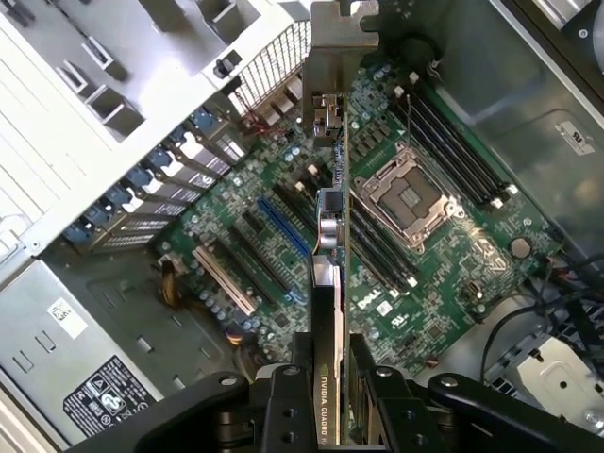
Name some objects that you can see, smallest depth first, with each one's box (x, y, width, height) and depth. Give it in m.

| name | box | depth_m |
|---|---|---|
| black cable | [399, 31, 46, 30] | 0.340 |
| black cable | [478, 289, 123, 96] | 0.351 |
| black cable | [560, 253, 44, 18] | 0.377 |
| green motherboard | [158, 67, 403, 309] | 0.378 |

